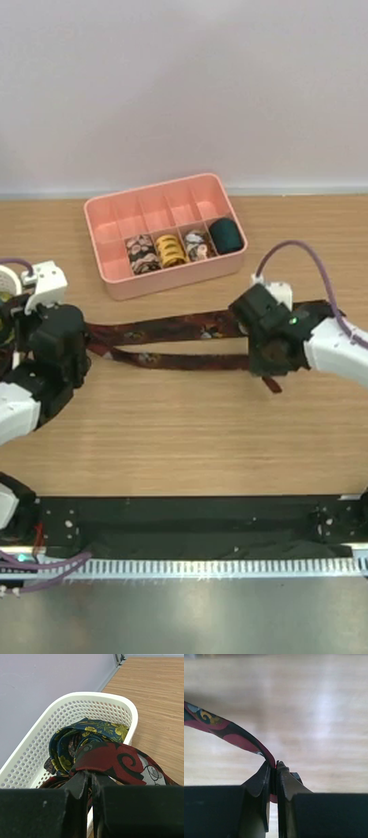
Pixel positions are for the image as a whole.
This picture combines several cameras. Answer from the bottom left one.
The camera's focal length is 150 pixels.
Q: Estimate the distance from the camera to the white basket @ x=98, y=702.
A: Approximately 347 mm.
Q: Report the depth value at point x=180, y=709.
A: Looks like 337 mm.
Q: Depth estimate for point x=10, y=778, please.
A: 339 mm from the camera.
Q: Is the separation between point x=23, y=766 and the camera under 550 mm? Write 1 for yes and 0 for no.
A: 1
Q: Tell me the distance from the viewpoint to point x=13, y=748.
A: Looks like 395 mm.
Q: Work out how far point x=30, y=784 is from the camera's viewpoint.
A: Roughly 376 mm.
Q: What's the camera's distance to point x=140, y=672?
A: Estimated at 453 mm.
